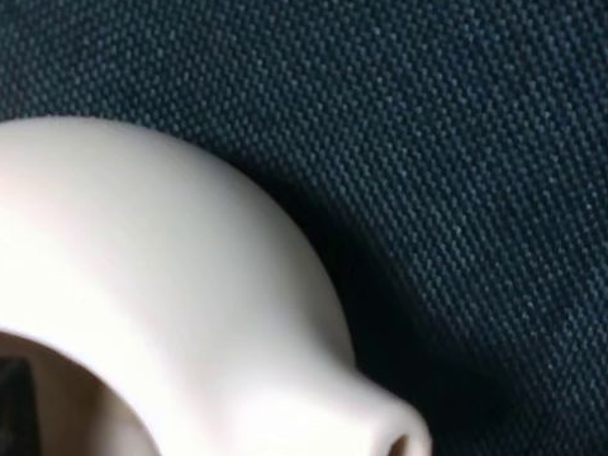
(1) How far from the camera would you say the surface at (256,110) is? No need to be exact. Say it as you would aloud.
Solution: Fourteen centimetres
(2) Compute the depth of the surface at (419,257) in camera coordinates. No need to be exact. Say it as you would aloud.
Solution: Fourteen centimetres
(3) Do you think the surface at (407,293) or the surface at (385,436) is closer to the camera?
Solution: The surface at (385,436)
